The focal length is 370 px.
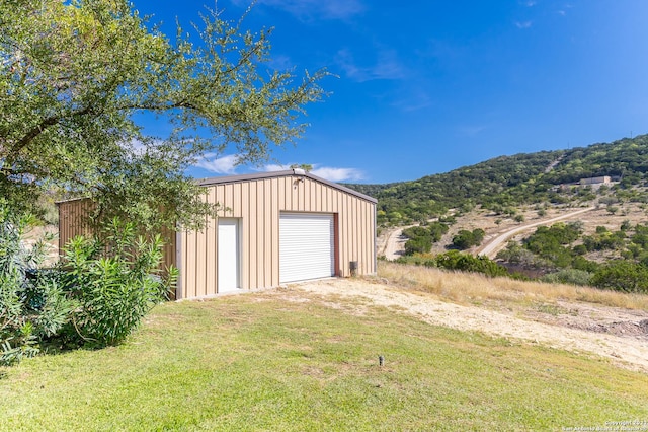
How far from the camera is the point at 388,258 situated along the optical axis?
2659 cm

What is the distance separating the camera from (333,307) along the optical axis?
348 inches

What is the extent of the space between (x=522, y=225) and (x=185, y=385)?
110 ft

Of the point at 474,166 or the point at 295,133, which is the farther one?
the point at 474,166

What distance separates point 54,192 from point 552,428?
7328 mm

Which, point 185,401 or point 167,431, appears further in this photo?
point 185,401

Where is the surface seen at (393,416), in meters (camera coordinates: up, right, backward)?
(-1.72, 0.60, -3.21)

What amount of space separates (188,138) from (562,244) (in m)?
26.9

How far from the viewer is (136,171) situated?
5648 mm

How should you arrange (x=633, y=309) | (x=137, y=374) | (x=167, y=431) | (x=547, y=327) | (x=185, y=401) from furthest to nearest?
(x=633, y=309) > (x=547, y=327) > (x=137, y=374) > (x=185, y=401) > (x=167, y=431)

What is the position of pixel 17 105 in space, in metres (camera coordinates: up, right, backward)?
(1.34, -3.73, -4.55)

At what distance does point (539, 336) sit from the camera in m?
7.09

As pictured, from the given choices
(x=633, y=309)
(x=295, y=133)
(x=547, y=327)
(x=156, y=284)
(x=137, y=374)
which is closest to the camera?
(x=137, y=374)

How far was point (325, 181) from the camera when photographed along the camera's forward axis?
13195 millimetres

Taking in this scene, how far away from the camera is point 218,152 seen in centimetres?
684

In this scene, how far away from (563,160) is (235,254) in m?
54.0

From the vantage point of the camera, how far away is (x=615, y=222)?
2853 centimetres

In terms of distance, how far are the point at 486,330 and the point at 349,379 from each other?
14.4 feet

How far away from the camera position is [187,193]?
6.15m

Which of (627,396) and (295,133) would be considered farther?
(295,133)

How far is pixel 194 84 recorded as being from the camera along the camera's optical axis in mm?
5641

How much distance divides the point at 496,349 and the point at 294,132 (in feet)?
16.2

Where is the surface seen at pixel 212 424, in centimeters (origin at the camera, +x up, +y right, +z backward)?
(-167, -90, -300)
